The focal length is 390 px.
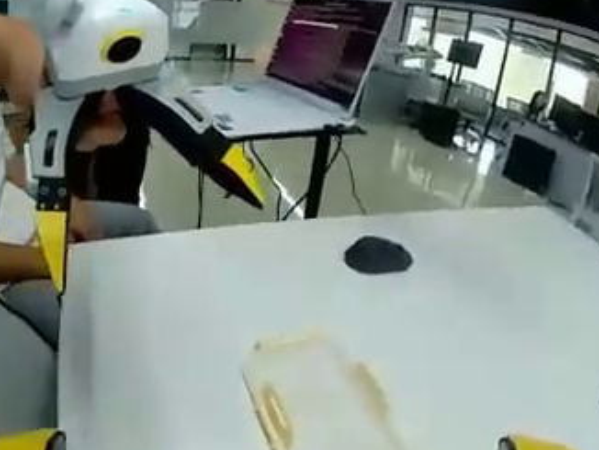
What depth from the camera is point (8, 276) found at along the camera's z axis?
0.542m

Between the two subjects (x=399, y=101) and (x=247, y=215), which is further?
(x=399, y=101)

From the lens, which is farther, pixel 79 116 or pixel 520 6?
pixel 520 6

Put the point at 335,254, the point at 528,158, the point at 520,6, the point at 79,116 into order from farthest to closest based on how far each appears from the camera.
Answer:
the point at 520,6 → the point at 528,158 → the point at 335,254 → the point at 79,116

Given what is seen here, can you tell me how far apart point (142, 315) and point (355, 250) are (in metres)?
0.302

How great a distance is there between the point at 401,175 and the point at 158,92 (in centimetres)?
305.9

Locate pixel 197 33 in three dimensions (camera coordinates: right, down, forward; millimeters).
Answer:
(-1346, -2639, 4715)

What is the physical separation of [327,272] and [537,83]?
17.219ft

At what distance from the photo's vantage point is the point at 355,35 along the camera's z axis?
2.164 ft

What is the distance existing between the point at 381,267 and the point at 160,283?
301mm

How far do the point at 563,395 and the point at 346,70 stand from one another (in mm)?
624

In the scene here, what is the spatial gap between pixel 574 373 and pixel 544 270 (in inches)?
10.93

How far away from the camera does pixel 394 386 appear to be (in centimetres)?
36.1

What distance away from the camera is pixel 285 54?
839 millimetres

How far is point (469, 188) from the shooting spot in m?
3.197

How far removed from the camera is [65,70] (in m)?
0.192

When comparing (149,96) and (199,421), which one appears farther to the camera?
(199,421)

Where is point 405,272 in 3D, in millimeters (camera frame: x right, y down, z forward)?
(156, 69, 553)

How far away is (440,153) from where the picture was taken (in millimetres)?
4043

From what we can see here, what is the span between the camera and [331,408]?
32.8 cm

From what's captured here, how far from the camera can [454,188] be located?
310.2cm

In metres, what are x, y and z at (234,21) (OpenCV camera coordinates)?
(-0.834, -2.772, 4.670)

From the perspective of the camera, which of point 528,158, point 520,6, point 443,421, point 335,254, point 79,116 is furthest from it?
point 520,6
